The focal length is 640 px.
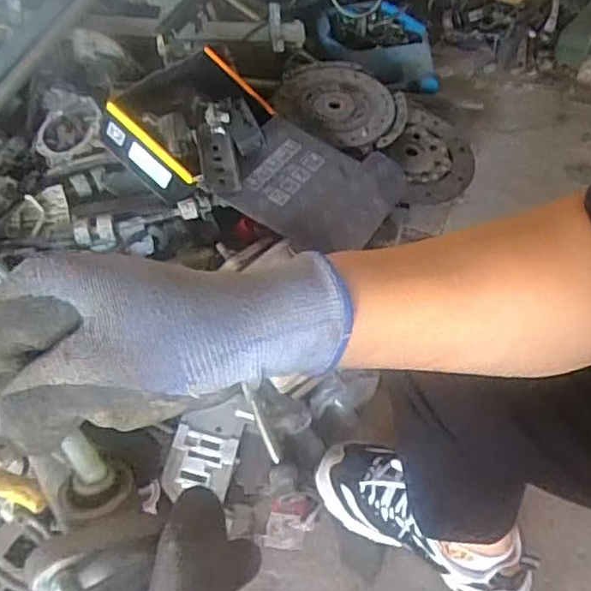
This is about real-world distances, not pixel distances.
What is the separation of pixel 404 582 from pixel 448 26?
47.23 inches

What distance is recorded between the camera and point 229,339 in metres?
0.23

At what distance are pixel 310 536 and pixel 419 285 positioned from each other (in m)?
0.59

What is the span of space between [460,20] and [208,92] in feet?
2.53

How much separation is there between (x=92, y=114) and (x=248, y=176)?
0.971 ft

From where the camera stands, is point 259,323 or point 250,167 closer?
point 259,323

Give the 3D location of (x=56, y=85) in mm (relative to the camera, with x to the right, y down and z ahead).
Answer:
(-400, -358, 1100)

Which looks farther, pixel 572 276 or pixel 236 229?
pixel 236 229

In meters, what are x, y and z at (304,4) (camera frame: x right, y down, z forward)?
(0.019, -0.628, 1.337)

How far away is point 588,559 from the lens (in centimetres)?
77.3

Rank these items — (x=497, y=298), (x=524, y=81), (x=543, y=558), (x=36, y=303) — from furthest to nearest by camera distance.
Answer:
1. (x=524, y=81)
2. (x=543, y=558)
3. (x=497, y=298)
4. (x=36, y=303)

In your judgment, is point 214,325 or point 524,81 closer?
point 214,325

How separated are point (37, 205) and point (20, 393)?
0.79 meters

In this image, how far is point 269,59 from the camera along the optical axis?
3.847ft

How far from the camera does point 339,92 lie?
110.0 cm

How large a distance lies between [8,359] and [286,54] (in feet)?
3.48

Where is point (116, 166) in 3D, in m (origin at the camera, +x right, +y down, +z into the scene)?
(-0.265, -0.196, 0.979)

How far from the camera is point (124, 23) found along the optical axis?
1135mm

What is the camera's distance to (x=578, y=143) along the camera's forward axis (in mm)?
1245

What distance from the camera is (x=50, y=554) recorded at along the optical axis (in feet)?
0.72

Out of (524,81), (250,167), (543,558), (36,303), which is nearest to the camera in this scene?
(36,303)

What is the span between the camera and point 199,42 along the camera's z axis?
1140 mm

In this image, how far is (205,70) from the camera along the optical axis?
1.00 meters
